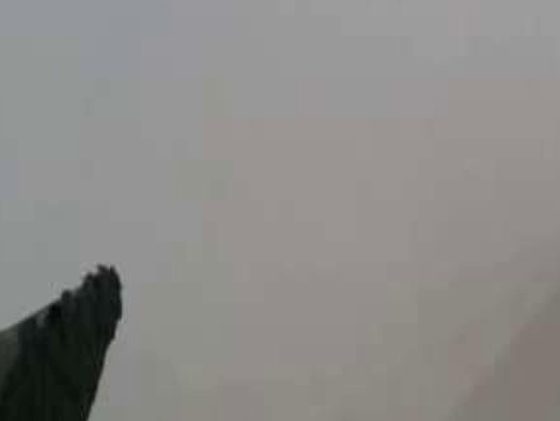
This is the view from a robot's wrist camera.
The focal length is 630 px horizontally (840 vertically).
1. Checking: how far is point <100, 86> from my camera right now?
0.700 metres
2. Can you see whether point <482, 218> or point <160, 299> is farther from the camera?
Point <160, 299>
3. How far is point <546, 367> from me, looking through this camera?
0.597 metres
